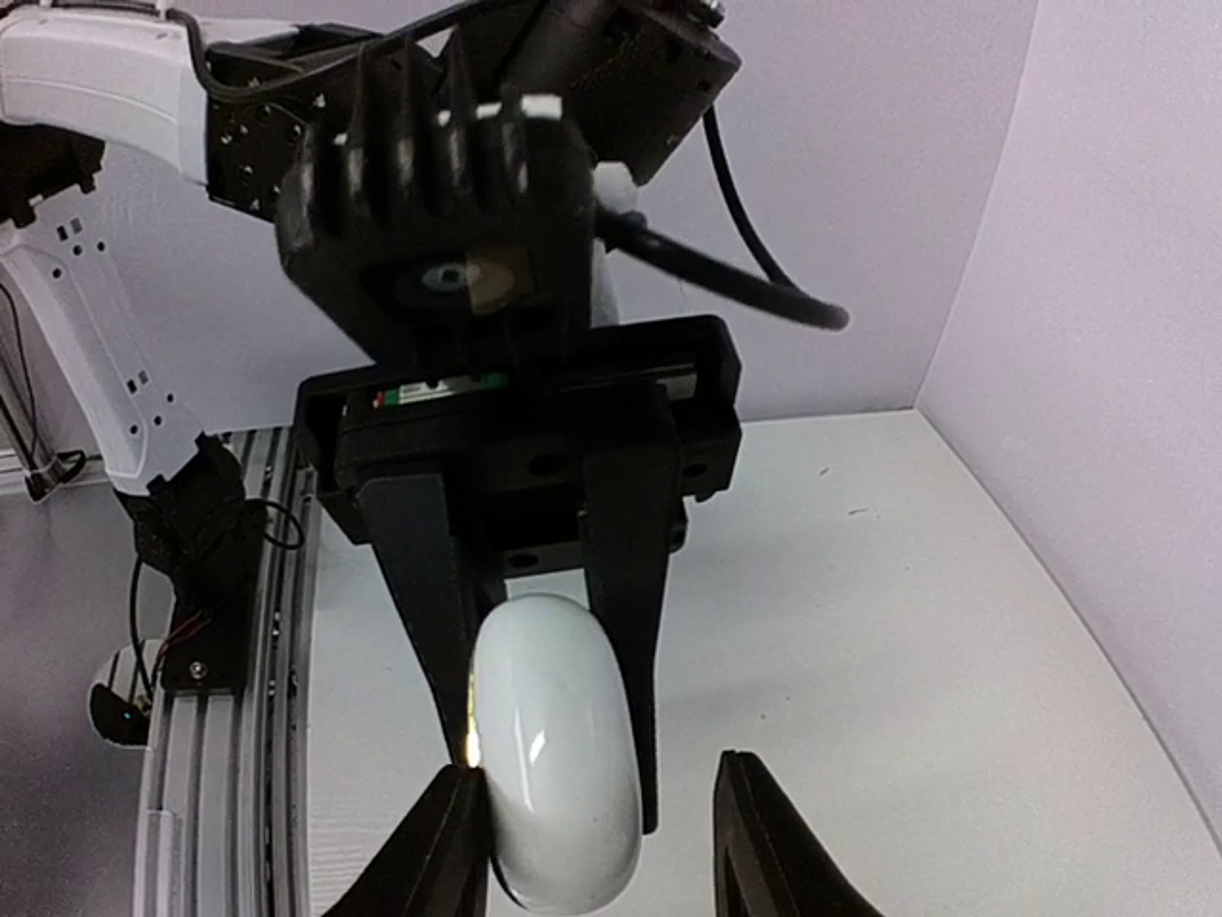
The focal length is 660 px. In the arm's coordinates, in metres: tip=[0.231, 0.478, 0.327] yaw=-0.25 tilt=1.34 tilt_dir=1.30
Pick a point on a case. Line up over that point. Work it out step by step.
Case: at (558, 767)
Going straight down, the gripper lands at: (593, 794)
Gap right in the image ~ -0.006 m
Gap up in the image ~ 0.000 m
Image right, in the arm's axes = (cos(yaw), sin(yaw)) = (cos(-0.25), sin(-0.25)) = (0.969, -0.247)
Image up, in the arm's axes = (-sin(yaw), cos(yaw)) = (0.247, 0.969)
Move = gap right * image right + gap up * image up = -0.006 * (0.969, -0.247) + 0.000 * (0.247, 0.969) = (-0.006, 0.001) m
Target = tip + move = (0.231, 0.478) + (-0.006, 0.001) = (0.225, 0.479) m
Length of the move = sqrt((-0.006)**2 + 0.001**2) = 0.006 m
Lined up before moving (within 0.02 m)? 0.006 < 0.02, so yes
